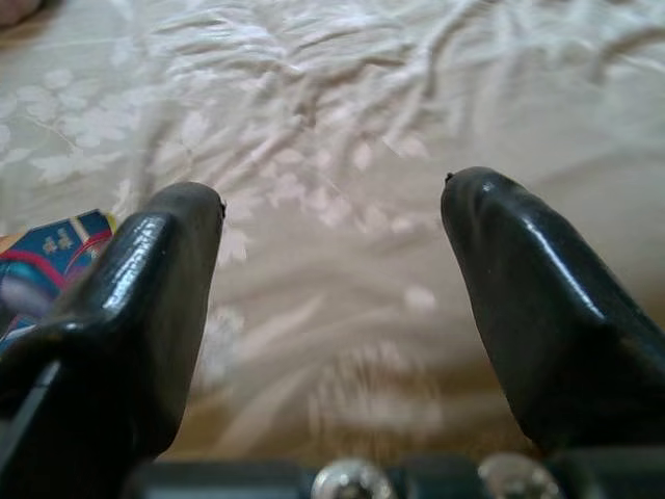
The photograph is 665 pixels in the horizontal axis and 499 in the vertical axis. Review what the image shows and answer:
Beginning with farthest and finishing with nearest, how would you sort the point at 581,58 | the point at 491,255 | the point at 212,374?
the point at 581,58
the point at 212,374
the point at 491,255

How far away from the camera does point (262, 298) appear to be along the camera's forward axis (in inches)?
11.75

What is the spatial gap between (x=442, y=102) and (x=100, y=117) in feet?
1.086

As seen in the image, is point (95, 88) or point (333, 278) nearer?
point (333, 278)

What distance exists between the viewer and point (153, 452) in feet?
0.220

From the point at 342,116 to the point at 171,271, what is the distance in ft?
1.183

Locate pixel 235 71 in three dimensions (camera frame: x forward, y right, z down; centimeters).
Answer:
(43.3, -10.4, -18.1)

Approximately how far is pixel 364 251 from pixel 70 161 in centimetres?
27.1

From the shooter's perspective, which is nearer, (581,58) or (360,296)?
(360,296)

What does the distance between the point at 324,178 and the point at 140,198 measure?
155 mm

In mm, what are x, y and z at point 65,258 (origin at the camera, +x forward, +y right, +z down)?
(297, -194, 10)

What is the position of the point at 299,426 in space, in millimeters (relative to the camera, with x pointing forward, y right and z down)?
(264, -22, 117)

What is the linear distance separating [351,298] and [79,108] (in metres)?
0.326

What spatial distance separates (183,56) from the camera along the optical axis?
1.461 feet

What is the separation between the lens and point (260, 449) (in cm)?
26.0

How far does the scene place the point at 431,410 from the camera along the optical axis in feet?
0.925

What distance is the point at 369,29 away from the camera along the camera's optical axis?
47.6 cm

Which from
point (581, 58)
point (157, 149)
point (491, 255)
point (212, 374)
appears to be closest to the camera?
point (491, 255)

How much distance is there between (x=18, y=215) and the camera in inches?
13.07

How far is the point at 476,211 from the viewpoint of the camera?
0.267ft

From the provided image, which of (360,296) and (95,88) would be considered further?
(95,88)

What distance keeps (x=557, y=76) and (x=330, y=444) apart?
0.419 meters

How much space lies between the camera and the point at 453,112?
1.325ft
